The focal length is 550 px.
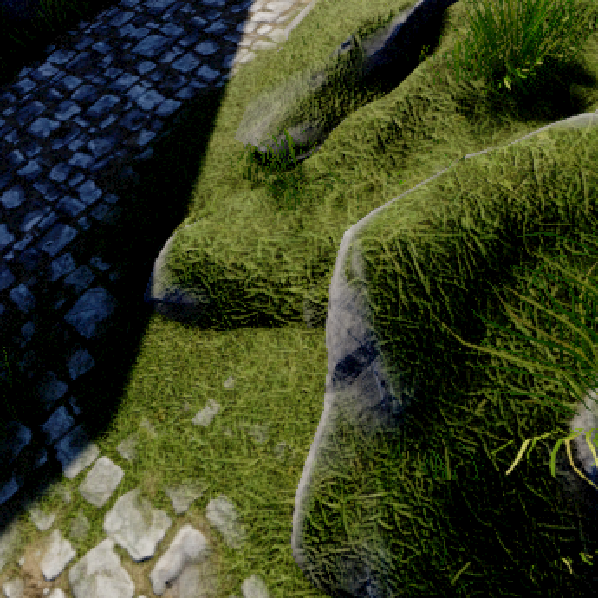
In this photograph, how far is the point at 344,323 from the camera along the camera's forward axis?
9.56 ft

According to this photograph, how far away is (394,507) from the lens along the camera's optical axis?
260 cm

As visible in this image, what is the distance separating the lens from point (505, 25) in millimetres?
4243

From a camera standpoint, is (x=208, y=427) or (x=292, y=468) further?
(x=208, y=427)

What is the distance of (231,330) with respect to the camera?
3.90 metres

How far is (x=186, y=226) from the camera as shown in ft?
14.4

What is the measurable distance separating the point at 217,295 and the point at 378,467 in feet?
5.82

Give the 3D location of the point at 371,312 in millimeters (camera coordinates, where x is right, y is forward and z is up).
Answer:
(342, 2727, -62)

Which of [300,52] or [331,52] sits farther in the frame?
[300,52]

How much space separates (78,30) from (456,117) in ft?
18.4

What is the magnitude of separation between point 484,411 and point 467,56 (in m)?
2.90

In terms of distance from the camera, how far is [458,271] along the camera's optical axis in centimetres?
268

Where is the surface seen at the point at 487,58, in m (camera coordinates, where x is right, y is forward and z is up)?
(1.46, 4.39, 1.89)

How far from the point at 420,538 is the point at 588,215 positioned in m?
1.69

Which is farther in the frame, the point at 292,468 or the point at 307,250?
the point at 307,250

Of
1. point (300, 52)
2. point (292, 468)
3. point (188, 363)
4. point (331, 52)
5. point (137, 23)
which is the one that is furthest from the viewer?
point (137, 23)

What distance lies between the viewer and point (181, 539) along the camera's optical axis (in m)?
3.10

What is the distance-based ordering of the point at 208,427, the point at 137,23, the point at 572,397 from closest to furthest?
the point at 572,397 → the point at 208,427 → the point at 137,23

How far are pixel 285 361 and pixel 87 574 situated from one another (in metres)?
1.67

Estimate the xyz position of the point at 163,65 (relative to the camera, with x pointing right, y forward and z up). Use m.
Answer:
(-1.59, 6.25, 2.73)

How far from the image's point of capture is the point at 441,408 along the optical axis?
261 centimetres

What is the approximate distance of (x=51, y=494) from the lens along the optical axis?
11.4ft

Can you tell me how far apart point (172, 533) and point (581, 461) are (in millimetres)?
2111
